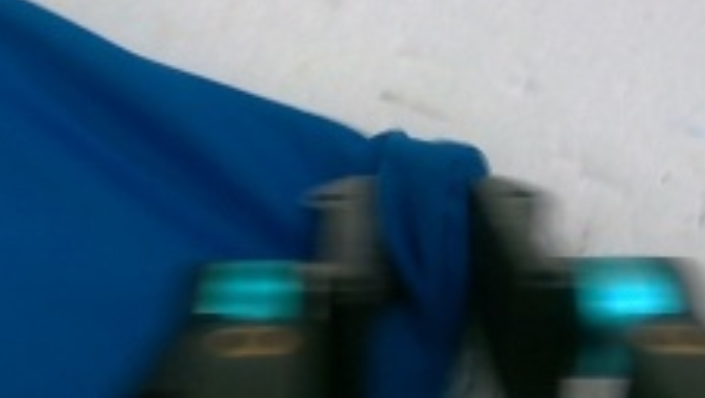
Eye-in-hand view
| lens-to-pixel [430, 252] distance (inches) | 3.9 |
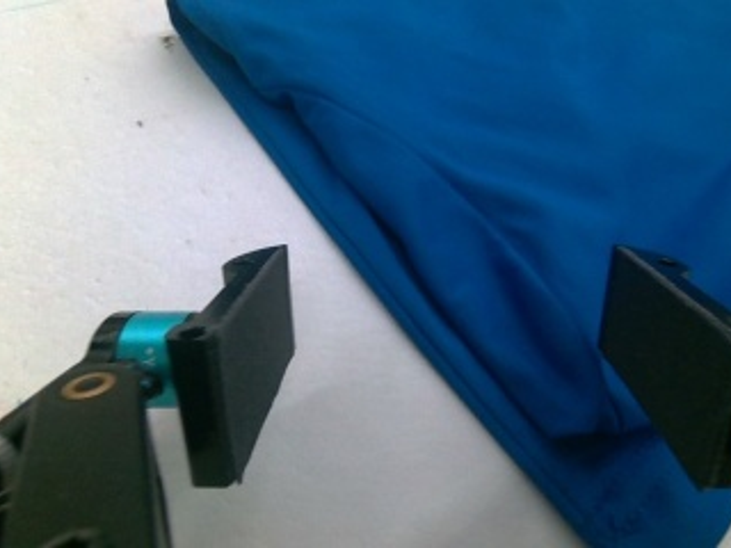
| lens-to-pixel [106, 204] distance (inches) | 5.4 |
